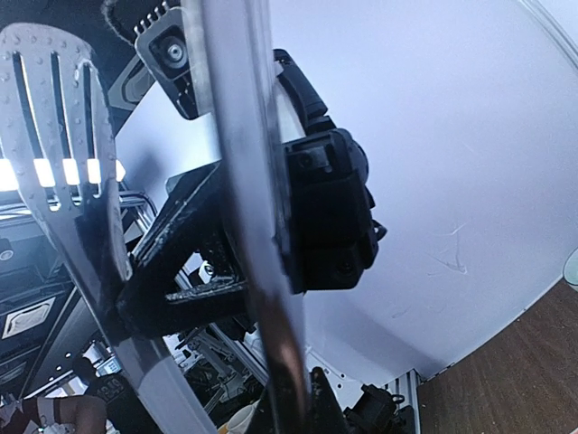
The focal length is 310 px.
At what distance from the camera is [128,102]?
1.940 m

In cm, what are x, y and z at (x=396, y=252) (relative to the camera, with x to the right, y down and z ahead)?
(20.4, 7.5, 58.0)

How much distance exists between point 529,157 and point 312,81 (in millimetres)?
468

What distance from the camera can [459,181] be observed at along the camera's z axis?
526mm

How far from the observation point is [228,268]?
136 millimetres

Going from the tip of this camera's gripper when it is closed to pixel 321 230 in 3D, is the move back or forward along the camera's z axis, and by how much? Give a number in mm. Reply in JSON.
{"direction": "forward", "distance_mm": 42}

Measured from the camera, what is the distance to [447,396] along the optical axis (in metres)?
0.435

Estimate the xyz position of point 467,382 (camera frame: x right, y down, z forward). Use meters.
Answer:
(0.309, 0.297, 0.427)

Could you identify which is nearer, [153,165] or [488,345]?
[488,345]

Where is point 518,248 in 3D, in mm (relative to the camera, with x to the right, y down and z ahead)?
(456, 68, 502)

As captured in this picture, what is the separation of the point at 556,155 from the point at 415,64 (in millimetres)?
349

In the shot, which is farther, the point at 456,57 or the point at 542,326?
the point at 456,57

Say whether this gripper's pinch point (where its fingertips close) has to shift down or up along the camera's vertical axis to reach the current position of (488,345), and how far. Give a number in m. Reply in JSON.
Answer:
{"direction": "down", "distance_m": 0.195}

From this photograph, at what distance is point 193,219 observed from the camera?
3.90 inches

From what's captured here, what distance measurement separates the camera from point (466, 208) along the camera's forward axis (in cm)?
52.9

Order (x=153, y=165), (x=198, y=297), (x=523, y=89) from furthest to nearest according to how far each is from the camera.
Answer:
1. (x=153, y=165)
2. (x=523, y=89)
3. (x=198, y=297)

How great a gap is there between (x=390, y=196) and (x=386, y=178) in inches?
1.39

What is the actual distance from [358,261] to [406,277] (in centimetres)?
50.1

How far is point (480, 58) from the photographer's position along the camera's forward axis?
18.83 inches

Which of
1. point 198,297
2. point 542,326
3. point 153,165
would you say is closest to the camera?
point 198,297

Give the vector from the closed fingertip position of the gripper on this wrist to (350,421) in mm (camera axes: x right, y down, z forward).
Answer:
(81, 244, 276)

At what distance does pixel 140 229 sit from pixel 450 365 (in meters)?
0.786

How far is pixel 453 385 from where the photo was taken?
0.447 m

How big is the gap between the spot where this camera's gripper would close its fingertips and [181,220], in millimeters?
66

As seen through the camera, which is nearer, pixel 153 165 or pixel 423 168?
pixel 423 168

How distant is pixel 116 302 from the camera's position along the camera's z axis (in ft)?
0.258
